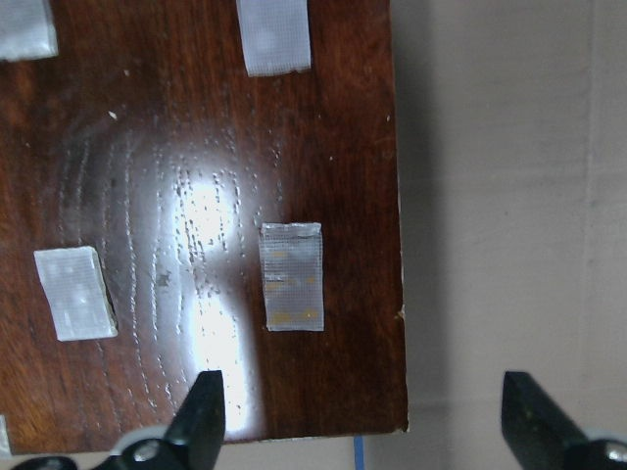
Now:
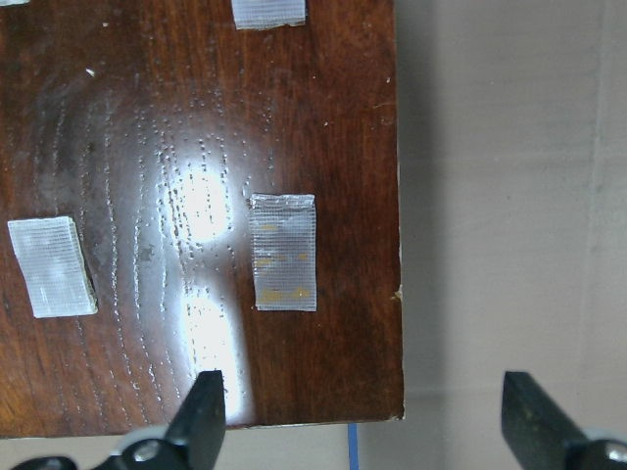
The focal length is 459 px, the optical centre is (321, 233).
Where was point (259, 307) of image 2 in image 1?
[269, 328]
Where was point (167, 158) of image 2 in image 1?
[183, 191]
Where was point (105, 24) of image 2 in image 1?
[126, 72]
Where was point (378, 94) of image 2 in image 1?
[379, 130]
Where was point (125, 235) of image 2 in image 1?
[144, 263]
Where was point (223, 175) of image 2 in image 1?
[236, 206]
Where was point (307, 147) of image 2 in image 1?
[313, 179]
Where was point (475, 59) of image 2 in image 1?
[471, 82]
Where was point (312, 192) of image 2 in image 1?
[318, 220]
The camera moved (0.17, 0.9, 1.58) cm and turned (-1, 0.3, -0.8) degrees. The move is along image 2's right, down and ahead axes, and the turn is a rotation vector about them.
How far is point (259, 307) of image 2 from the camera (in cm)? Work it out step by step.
In image 1: (269, 328)
Lens distortion: small
Without the rotation = (269, 328) rotated by (1, -0.3, 0.8) degrees = (265, 319)
Disparity in y = 319 - 307 = 12 px
Pixels from centre = 319 - 233 = 86 px
Depth = (focal length × move down - pixels from centre × move ahead) / disparity = (459 × 0.9 - 86 × 1.58) / 12 = (413.1 - 135.88) / 12 = 277.22 / 12 = 23.1 cm
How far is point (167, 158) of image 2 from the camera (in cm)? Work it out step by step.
In image 1: (183, 191)
Lens distortion: small
Without the rotation = (183, 191) rotated by (1, -0.3, 0.8) degrees = (181, 181)
Disparity in y = 181 - 158 = 23 px
Pixels from centre = 181 - 233 = -52 px
Depth = (focal length × move down - pixels from centre × move ahead) / disparity = (459 × 0.9 - (-52) × 1.58) / 23 = (413.1 - (-82.16)) / 23 = 495.26 / 23 = 21.5 cm
